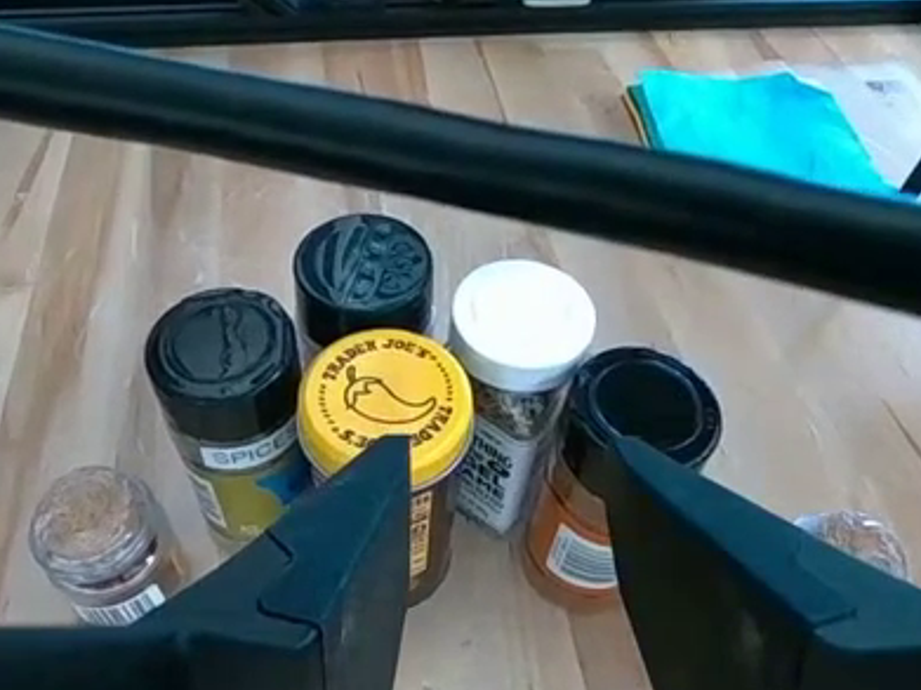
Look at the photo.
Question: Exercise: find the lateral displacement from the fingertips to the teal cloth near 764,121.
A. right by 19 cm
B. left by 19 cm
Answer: A

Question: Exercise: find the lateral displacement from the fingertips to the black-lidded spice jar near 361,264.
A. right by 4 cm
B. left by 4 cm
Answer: B

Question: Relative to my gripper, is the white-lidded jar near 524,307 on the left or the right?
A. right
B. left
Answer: A

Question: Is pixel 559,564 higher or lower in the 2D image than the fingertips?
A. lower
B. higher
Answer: A

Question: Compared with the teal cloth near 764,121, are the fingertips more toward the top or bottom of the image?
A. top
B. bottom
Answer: B

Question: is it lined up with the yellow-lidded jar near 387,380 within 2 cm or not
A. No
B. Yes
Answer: A

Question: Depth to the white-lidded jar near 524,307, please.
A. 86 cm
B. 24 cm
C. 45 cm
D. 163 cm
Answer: B

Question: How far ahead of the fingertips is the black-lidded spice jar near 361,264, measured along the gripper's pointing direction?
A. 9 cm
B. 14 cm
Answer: B

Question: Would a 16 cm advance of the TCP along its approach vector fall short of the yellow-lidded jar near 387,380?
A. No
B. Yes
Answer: A

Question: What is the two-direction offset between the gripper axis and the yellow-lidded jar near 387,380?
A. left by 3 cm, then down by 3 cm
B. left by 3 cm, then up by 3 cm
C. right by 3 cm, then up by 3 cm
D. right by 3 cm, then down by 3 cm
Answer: A

